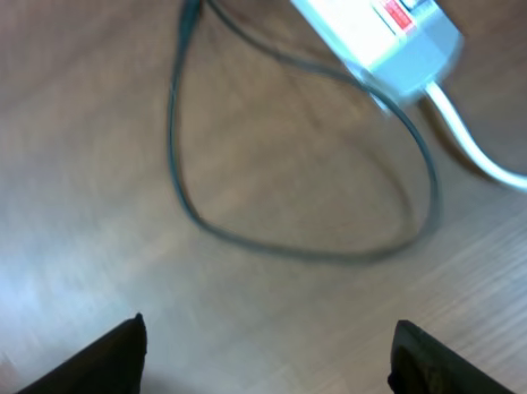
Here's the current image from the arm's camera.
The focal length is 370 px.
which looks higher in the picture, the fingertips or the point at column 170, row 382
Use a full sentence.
The fingertips are higher in the picture.
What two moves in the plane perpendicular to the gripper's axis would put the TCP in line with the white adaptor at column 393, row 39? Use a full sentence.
Aiming the tool tip at the white adaptor at column 393, row 39 without moving forward requires 0.077 m right and 0.070 m up.
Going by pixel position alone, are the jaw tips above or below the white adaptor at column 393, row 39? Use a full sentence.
In the shot, the jaw tips are below the white adaptor at column 393, row 39.
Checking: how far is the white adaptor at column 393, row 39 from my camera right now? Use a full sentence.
In camera coordinates, the white adaptor at column 393, row 39 has a depth of 0.228 m.
